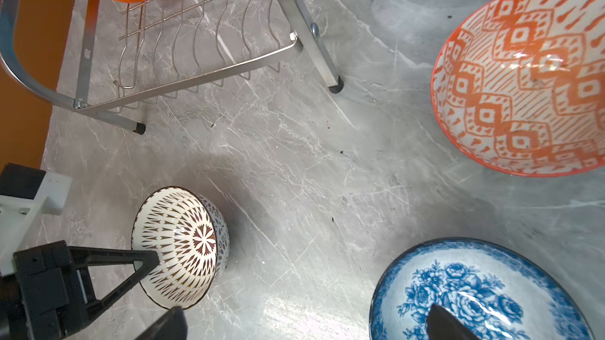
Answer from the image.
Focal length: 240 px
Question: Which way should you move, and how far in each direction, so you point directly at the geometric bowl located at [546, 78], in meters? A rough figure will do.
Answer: To point right at the geometric bowl located at [546, 78], I need to shift 0.18 metres right and 0.07 metres up.

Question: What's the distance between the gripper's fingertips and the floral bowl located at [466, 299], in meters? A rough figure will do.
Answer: From the fingertips, the distance to the floral bowl located at [466, 299] comes to 0.16 metres.

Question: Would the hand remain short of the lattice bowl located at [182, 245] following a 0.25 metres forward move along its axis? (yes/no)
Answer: No.

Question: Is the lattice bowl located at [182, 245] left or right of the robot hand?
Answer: Aligning the TCP with the lattice bowl located at [182, 245] requires a shift to the left.

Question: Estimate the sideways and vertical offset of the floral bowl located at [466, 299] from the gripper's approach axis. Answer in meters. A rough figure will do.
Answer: To center the floral bowl located at [466, 299] on the tool axis, the gripper moves 0.13 metres right and 0.07 metres down.

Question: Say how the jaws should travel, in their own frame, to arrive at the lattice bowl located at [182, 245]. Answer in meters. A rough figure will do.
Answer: Measured from the fingertips in the gripper's own frame, the lattice bowl located at [182, 245] lies 0.14 metres left, 0.11 metres down and 0.16 metres forward.

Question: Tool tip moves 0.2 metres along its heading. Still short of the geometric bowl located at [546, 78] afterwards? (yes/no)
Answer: No.

